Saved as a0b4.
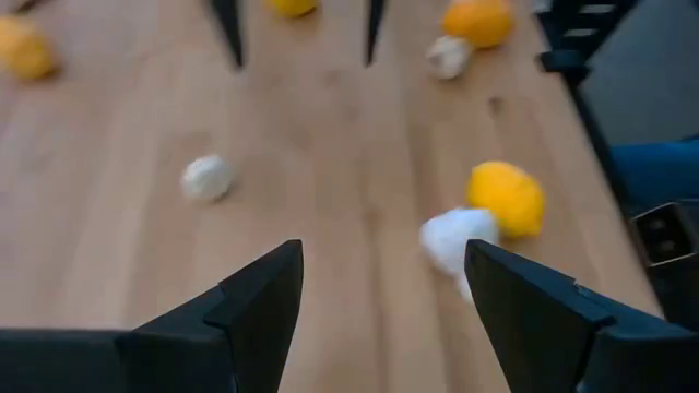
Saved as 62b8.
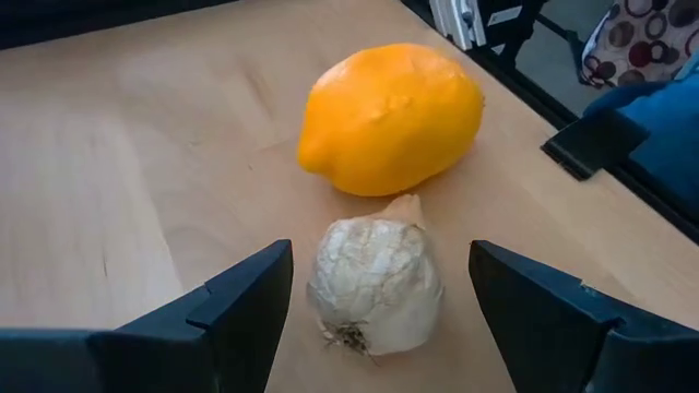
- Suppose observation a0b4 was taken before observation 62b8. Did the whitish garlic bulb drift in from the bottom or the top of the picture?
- The top.
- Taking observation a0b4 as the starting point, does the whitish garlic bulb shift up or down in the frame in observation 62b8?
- Down.
